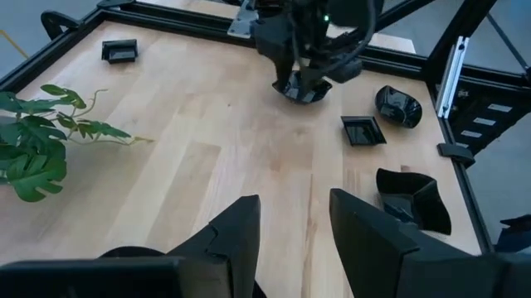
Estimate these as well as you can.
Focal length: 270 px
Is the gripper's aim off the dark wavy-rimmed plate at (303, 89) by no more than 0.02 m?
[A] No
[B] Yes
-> A
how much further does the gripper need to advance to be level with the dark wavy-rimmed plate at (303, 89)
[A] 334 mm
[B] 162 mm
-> A
